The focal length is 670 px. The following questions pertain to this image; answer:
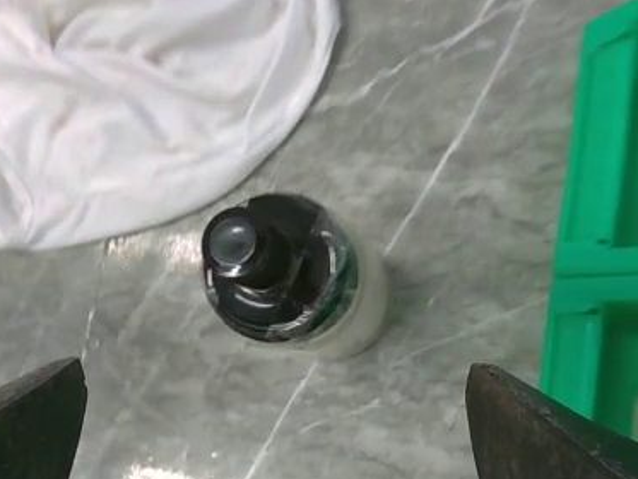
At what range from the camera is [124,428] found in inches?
14.60

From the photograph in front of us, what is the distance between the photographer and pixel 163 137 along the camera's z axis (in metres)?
0.388

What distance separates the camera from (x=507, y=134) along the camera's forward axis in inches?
13.85

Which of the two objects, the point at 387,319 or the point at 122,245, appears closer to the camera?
the point at 387,319

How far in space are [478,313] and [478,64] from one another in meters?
0.131

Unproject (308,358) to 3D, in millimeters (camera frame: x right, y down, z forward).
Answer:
(-6, 63, 353)

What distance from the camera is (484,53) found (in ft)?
1.192

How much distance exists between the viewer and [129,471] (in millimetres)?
365

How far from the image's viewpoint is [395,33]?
379 millimetres

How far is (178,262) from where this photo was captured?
38.3 cm

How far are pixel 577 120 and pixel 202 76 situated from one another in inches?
7.96

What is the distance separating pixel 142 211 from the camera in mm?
387

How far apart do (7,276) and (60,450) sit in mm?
313

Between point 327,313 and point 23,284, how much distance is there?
244mm

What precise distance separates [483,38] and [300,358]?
19.4cm

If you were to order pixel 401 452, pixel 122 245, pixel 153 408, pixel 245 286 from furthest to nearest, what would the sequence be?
pixel 122 245 → pixel 153 408 → pixel 401 452 → pixel 245 286

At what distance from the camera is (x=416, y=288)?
1.137ft

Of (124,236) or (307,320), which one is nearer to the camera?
(307,320)

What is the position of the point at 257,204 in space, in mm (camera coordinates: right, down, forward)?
(-23, -13, 256)

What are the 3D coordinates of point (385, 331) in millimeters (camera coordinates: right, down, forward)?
(34, 47, 346)

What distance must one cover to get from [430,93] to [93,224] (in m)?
0.206

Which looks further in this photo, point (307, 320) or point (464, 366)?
point (464, 366)

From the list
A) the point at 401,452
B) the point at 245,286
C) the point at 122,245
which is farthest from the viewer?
the point at 122,245
